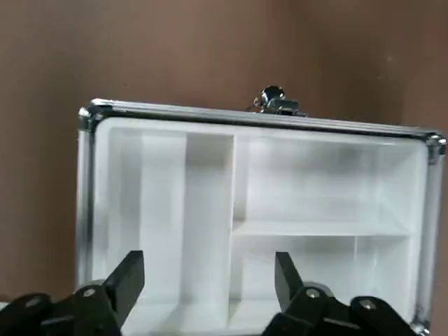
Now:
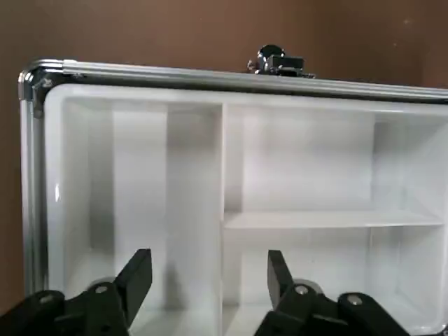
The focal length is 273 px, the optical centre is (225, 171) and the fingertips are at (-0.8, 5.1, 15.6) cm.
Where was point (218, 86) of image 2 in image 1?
[230, 121]
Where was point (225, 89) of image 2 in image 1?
[235, 124]
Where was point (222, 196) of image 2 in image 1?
[231, 208]
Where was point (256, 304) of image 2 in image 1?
[257, 300]
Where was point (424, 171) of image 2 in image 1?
[397, 190]
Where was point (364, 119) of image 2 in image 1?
[346, 148]
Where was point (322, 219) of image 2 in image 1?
[311, 226]
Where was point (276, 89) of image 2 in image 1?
[276, 124]
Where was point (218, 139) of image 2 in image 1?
[229, 161]
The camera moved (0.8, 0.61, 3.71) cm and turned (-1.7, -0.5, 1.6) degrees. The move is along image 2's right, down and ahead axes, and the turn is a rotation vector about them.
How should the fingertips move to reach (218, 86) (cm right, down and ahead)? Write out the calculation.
Same point in image 1: (230, 121)
Lens distortion: small
Without the rotation = (230, 121) rotated by (1.7, 0.5, -1.6) degrees = (231, 112)
Disparity in y = 112 - 86 = 26 px
Pixels from centre = 112 - 171 = -59 px
Depth = (focal length * move down - pixels from centre * move ahead) / disparity = (273 * 0.61 - (-59) * 3.71) / 26 = (166.53 - (-218.89)) / 26 = 385.42 / 26 = 14.8 cm
Right of the camera = (x - centre x) * depth / focal length = (218 - 225) * 14.8 / 273 = -0.4 cm
Down from the camera = (y - centre y) * depth / focal length = (86 - 171) * 14.8 / 273 = -4.6 cm
From the fingertips = (right, down, depth) - fingertips = (-0.4, -4.6, 14.8) - (-0.8, 5.1, 15.6) = (0.4, -9.7, -0.8) cm
If I closed now, would that point be between the fingertips? no
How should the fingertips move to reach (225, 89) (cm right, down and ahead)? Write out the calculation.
Same point in image 1: (235, 124)
Lens distortion: small
Without the rotation = (235, 124) rotated by (1.7, 0.5, -1.6) degrees = (236, 115)
Disparity in y = 115 - 89 = 26 px
Pixels from centre = 115 - 171 = -56 px
Depth = (focal length * move down - pixels from centre * move ahead) / disparity = (273 * 0.61 - (-56) * 3.71) / 26 = (166.53 - (-207.76)) / 26 = 374.29 / 26 = 14.4 cm
Right of the camera = (x - centre x) * depth / focal length = (225 - 225) * 14.4 / 273 = 0.0 cm
Down from the camera = (y - centre y) * depth / focal length = (89 - 171) * 14.4 / 273 = -4.3 cm
From the fingertips = (right, down, depth) - fingertips = (0.0, -4.3, 14.4) - (-0.8, 5.1, 15.6) = (0.8, -9.4, -1.2) cm
If I closed now, would that point be between the fingertips? no
